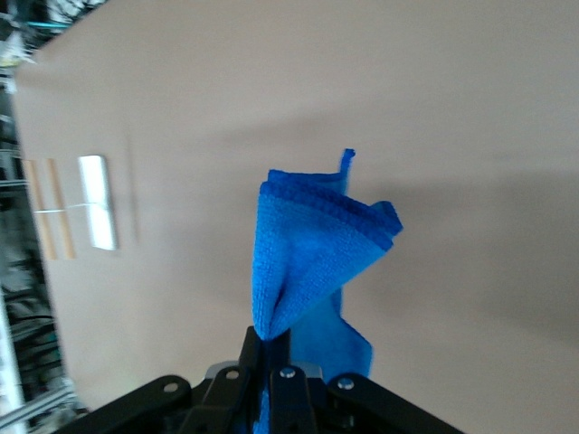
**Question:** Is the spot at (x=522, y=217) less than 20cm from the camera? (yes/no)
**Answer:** No.

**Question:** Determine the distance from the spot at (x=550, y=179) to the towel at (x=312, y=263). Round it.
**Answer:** Approx. 29cm.

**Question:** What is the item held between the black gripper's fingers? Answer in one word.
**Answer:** Cloth

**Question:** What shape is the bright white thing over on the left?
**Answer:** It is a narrow rectangle.

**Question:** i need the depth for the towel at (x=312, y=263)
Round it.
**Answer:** Approx. 14cm.

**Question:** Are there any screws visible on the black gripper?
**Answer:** Yes, there are metal screws on the gripper.

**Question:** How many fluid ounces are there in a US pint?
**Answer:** 16 fluid ounces

